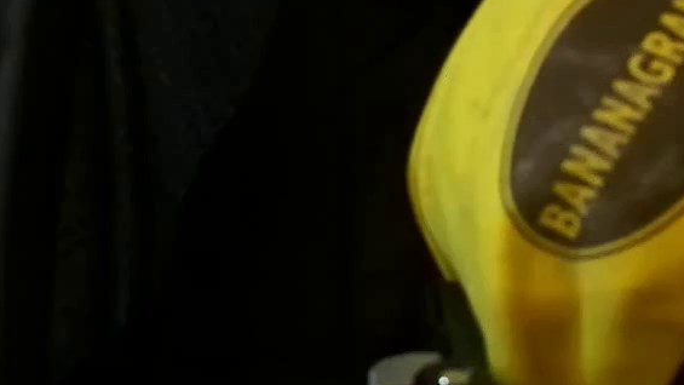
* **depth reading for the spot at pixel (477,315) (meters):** 0.14
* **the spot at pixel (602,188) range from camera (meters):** 0.13
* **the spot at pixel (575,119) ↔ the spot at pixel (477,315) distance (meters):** 0.03
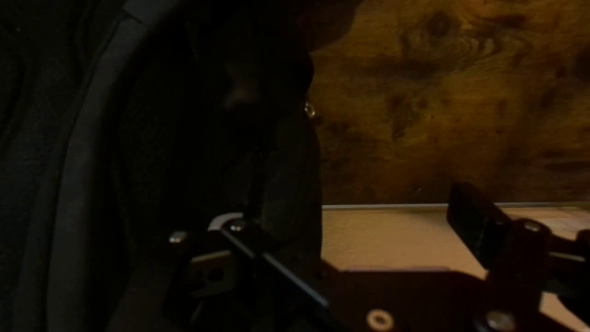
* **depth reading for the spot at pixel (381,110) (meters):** 0.40
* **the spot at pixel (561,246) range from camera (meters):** 0.11
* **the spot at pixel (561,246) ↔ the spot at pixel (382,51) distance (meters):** 0.30
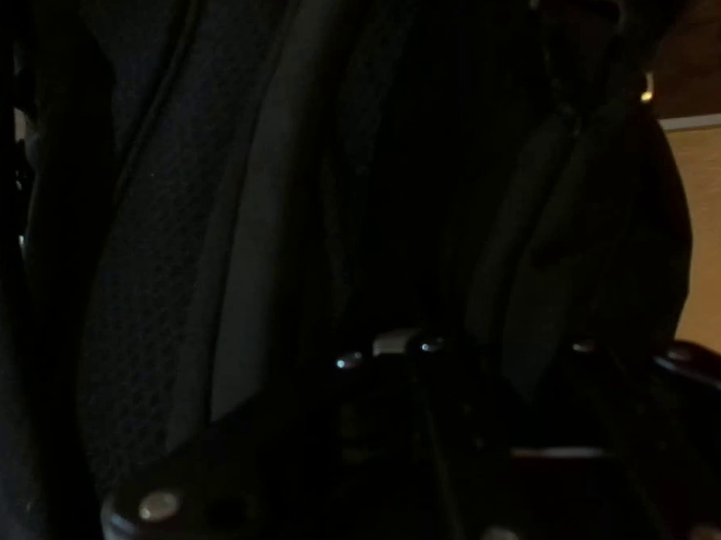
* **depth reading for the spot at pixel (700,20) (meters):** 0.38
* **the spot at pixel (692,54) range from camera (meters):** 0.40
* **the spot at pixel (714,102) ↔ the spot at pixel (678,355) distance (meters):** 0.37
